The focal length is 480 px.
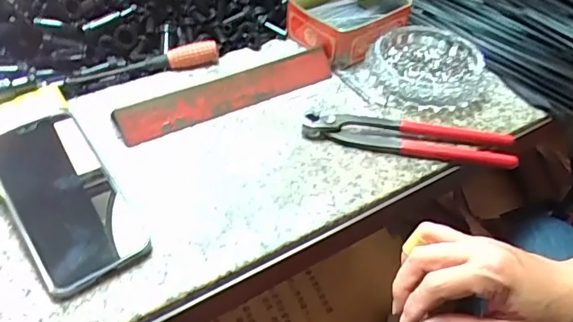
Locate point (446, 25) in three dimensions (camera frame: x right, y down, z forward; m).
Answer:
(0.196, -0.166, 0.587)

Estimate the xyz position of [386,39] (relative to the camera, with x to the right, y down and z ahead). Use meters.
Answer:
(0.113, -0.137, 0.539)

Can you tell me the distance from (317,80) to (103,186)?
25.8 cm

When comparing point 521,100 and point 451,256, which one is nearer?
point 451,256

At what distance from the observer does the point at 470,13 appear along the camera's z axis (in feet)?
1.967

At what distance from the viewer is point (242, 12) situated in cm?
58.3

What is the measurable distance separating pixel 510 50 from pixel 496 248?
32.1 centimetres

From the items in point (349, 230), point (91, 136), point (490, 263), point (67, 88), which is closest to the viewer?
point (490, 263)

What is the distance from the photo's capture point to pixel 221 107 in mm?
476

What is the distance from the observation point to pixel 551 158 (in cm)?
93.6

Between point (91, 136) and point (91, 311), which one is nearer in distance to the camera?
point (91, 311)

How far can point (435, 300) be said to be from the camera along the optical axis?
1.041 feet

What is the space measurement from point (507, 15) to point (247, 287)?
47.2 centimetres

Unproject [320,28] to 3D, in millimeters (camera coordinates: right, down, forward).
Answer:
(37, -145, 522)

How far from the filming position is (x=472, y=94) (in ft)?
1.627

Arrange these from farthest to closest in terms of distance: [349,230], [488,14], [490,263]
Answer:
1. [488,14]
2. [349,230]
3. [490,263]

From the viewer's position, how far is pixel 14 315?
12.69 inches

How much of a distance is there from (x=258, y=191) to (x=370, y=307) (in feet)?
2.522

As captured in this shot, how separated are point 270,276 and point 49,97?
0.279m

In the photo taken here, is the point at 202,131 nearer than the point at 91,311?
No

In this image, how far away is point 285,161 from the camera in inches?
17.20

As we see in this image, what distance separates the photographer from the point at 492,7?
1.981ft

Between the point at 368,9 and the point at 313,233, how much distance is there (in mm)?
323
